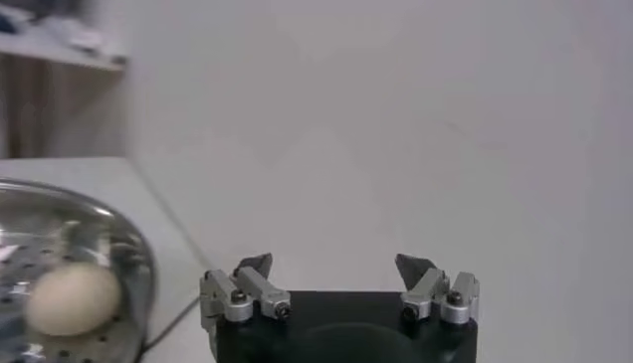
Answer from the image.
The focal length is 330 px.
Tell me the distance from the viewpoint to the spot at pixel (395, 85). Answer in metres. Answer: 0.367 metres
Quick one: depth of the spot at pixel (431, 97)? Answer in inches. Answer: 13.5 inches
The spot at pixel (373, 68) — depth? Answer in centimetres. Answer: 38.4 centimetres
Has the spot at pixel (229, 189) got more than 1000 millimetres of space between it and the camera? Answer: nope
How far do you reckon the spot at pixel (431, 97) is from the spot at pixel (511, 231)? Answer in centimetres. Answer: 15.4 centimetres
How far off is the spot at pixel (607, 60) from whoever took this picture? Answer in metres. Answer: 0.252 metres
